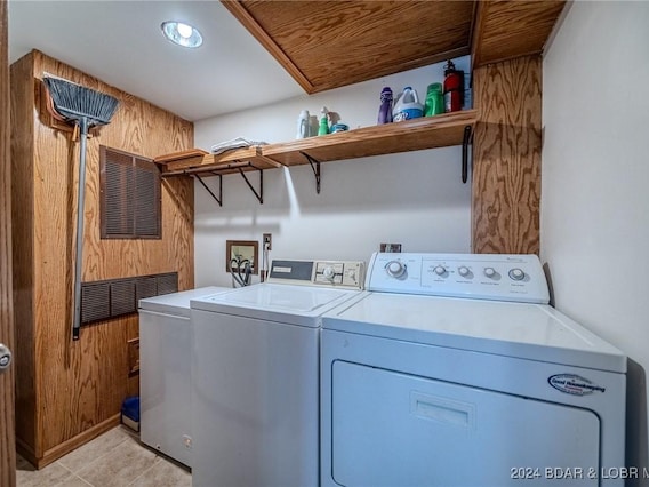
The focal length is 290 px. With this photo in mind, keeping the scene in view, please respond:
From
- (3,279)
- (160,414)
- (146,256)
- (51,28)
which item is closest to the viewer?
(3,279)

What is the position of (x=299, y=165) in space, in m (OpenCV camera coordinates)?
(-0.18, -0.54, 2.01)

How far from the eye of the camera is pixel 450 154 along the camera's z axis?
1.64m

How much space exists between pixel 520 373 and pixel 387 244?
106 centimetres

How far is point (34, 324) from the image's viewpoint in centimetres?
149

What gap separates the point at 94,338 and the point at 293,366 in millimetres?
1531

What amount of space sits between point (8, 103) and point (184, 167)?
1.57 m

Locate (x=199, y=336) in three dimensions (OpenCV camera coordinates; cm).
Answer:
(-54, 40, 122)

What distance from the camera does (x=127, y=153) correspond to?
1936 millimetres

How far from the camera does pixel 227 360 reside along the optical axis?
1148 mm

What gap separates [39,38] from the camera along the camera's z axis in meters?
1.38

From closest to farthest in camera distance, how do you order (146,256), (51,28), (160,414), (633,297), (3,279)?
(3,279) < (633,297) < (51,28) < (160,414) < (146,256)

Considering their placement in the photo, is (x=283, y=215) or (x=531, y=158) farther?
(x=283, y=215)

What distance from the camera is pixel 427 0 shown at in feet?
4.03

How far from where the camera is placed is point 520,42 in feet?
4.18

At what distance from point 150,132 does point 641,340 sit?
2648mm

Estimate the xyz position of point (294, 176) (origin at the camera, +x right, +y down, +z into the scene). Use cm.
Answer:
(-22, -47, 203)

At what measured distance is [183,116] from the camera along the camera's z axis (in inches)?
91.0

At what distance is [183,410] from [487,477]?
1.44 metres

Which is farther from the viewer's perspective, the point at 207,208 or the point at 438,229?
the point at 207,208

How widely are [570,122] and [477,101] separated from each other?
467mm

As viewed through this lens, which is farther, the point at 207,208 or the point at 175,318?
the point at 207,208

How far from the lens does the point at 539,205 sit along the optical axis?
1361mm
